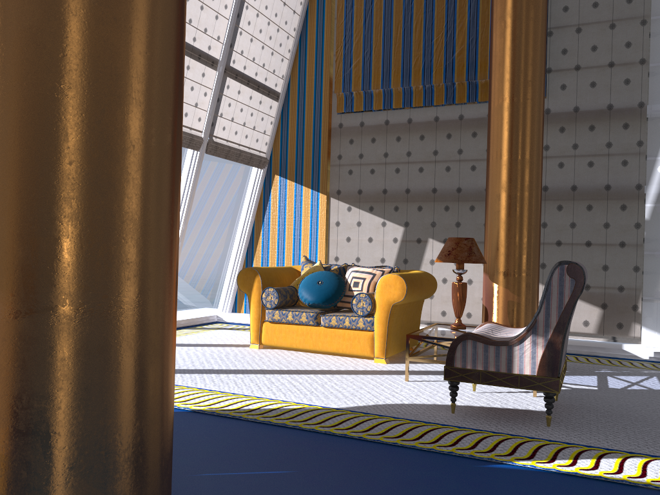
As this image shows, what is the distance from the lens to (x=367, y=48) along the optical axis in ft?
24.4

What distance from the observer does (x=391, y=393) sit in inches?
159

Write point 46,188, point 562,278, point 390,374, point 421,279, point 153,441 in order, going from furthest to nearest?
1. point 421,279
2. point 390,374
3. point 562,278
4. point 153,441
5. point 46,188

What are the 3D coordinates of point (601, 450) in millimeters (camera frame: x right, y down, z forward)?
(1341, 1019, 2963)

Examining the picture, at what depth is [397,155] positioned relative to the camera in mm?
7397

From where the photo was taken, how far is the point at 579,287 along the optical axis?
10.5 ft

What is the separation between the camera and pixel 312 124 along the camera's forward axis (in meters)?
7.86

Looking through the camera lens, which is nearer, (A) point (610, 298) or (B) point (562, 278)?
(B) point (562, 278)

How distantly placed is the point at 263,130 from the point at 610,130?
4339mm

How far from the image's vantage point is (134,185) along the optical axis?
1.18 meters

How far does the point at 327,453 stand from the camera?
283cm

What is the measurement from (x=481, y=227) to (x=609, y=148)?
166 cm

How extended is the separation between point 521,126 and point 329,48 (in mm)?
3643

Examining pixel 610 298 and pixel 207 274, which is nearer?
pixel 610 298

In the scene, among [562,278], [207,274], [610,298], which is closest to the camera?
[562,278]

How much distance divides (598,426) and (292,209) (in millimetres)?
5345

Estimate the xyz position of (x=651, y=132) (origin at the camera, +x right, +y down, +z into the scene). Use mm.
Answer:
(3301, -1291, 6095)

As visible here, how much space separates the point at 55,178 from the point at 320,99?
23.0 ft

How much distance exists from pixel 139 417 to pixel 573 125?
21.1ft

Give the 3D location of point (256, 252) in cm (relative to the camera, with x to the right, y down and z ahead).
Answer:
(-122, -1, 819)

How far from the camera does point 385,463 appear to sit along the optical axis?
271 centimetres

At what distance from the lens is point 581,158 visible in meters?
6.51
